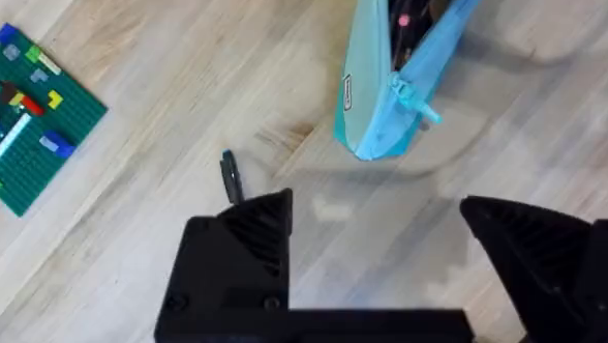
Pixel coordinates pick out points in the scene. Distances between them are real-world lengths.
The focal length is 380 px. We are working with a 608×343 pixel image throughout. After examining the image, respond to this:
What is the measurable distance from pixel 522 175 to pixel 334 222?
0.627 ft

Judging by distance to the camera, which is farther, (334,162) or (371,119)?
(334,162)

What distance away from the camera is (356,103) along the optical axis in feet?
1.128

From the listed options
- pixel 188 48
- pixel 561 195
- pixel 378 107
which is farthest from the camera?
pixel 188 48

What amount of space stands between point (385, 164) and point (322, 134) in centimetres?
7.3

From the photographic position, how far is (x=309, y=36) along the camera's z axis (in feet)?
1.354

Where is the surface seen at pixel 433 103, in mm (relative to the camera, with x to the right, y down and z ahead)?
(133, -70, 394)

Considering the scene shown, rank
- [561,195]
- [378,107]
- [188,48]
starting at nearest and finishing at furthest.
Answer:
1. [378,107]
2. [561,195]
3. [188,48]

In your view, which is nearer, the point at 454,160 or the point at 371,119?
the point at 371,119

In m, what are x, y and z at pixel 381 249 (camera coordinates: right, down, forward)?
(0.078, 0.079, 0.385)

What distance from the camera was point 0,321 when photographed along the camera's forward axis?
41.5cm

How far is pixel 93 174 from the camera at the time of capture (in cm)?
42.1

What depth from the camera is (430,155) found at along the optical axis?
1.277ft

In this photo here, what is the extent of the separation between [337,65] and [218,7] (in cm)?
15.1

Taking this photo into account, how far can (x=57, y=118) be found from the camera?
42.9 cm

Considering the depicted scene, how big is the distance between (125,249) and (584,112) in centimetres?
49.5

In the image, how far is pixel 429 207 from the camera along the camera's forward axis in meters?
0.384

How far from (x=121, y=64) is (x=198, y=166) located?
151 mm

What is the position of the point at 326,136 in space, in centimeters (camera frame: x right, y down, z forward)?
(2.3, -3.7, 40.1)

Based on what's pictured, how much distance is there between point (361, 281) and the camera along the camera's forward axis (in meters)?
0.383

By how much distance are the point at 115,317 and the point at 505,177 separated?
1.425 ft

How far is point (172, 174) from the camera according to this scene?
0.413 metres

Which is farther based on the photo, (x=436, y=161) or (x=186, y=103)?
(x=186, y=103)
